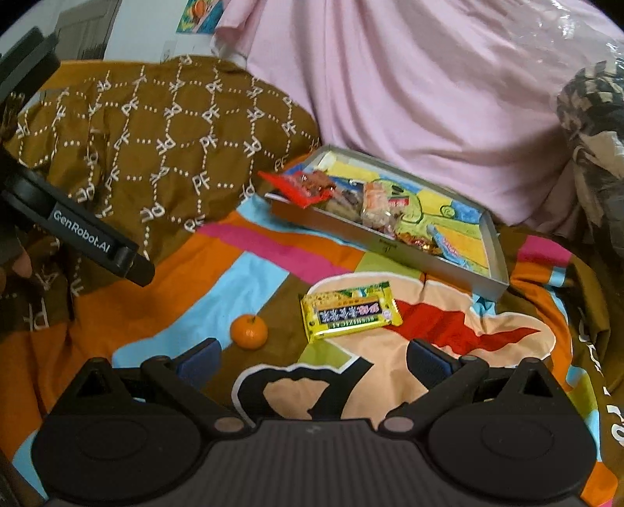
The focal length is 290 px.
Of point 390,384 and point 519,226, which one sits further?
point 519,226

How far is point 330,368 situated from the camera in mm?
274

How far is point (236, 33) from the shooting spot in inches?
21.10

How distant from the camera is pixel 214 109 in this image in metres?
0.414

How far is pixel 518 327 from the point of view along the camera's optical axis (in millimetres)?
292

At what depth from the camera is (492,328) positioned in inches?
12.83

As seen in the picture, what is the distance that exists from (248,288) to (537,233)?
530mm

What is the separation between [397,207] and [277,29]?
493mm

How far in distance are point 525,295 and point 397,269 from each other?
0.197 m

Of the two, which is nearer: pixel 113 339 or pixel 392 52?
pixel 113 339

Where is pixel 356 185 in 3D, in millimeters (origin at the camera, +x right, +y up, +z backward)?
(77, 156, -504)

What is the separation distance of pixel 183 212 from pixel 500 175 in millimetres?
594

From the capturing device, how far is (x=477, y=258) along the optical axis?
419 millimetres

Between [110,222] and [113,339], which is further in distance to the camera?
[110,222]

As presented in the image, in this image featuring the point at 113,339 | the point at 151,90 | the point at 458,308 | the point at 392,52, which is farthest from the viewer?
the point at 392,52

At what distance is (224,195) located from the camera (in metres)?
0.387

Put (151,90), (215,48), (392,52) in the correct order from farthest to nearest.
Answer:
(215,48) → (392,52) → (151,90)

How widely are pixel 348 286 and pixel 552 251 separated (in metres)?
0.326

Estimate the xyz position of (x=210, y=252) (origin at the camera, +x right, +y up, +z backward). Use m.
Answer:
(-0.123, 0.023, -0.328)

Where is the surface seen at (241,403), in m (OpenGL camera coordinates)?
(-0.052, -0.095, -0.190)

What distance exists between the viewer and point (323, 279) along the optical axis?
34.1 cm

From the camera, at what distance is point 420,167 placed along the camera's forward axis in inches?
20.86

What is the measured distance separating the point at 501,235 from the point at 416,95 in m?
0.320
